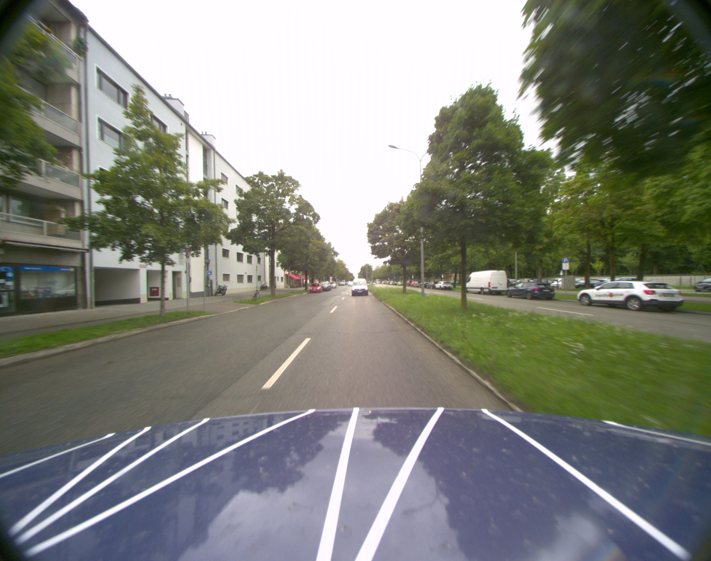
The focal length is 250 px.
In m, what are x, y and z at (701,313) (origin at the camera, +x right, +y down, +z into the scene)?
(15.94, 1.39, 11.55)

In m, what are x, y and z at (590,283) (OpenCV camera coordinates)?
(24.86, 0.02, 26.54)

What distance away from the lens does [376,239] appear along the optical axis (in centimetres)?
2224

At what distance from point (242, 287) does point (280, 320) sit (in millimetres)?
24717

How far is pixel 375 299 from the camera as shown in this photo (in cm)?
2137

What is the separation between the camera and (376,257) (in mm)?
25128

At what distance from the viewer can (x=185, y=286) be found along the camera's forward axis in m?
21.7

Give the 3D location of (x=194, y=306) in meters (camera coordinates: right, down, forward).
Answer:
(-11.04, 1.56, 16.96)

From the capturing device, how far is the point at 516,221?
7728 mm

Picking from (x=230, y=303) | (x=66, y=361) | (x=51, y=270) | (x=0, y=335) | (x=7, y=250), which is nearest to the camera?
(x=66, y=361)

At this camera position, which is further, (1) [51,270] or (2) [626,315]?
(1) [51,270]

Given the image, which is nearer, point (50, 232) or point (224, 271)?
point (50, 232)

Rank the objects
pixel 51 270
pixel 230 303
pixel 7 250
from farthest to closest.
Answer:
pixel 230 303 → pixel 51 270 → pixel 7 250

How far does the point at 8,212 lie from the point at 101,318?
6368 millimetres

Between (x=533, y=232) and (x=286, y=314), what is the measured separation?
443 inches

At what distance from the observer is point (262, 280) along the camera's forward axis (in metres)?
40.8

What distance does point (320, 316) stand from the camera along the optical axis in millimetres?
12117

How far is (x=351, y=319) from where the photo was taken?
35.9ft

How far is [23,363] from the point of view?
18.1 ft

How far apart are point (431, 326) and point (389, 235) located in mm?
15255

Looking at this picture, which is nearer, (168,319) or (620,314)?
(168,319)

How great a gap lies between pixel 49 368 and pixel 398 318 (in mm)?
9860

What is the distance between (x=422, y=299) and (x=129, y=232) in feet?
47.1
